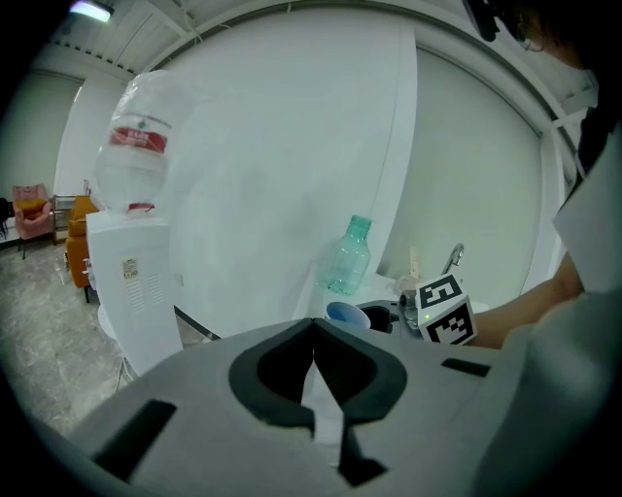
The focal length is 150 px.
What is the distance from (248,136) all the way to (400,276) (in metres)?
1.014

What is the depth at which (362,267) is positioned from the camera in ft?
1.421

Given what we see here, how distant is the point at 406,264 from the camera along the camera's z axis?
662 mm

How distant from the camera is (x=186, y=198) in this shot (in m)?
0.685

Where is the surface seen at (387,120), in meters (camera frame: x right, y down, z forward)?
(0.311, -0.518, 0.450)

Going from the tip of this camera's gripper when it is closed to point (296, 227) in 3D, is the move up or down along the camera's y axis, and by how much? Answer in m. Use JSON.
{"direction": "up", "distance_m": 0.132}

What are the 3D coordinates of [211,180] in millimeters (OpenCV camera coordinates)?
(-516, -347, 634)

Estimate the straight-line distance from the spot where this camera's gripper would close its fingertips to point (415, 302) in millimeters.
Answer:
152

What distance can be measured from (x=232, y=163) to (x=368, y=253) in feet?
2.350

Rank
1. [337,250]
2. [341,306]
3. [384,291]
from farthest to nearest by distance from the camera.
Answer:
[384,291]
[337,250]
[341,306]

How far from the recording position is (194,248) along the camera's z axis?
2.362 ft

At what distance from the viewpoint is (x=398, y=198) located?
49.7 centimetres

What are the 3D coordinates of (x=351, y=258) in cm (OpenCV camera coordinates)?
(11.6, 3.4, 41.6)

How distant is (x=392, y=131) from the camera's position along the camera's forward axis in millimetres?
455

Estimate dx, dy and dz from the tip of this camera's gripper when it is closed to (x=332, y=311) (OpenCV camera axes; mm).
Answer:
(27, 52, 118)

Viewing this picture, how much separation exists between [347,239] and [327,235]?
5.87 inches

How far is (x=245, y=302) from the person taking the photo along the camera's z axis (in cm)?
70.0

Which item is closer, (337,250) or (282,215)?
(337,250)

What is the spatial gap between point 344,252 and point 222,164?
0.718 meters

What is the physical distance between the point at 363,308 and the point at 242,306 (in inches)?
27.15

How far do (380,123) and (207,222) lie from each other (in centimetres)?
93.2

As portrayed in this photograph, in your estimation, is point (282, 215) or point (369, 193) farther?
point (282, 215)

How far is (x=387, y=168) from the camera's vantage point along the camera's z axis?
48.7cm

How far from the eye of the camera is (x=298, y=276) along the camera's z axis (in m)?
0.619

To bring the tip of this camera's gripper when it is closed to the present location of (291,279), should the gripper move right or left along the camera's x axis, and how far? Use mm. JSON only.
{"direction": "left", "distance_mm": 96}

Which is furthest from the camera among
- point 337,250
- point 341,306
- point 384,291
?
point 384,291
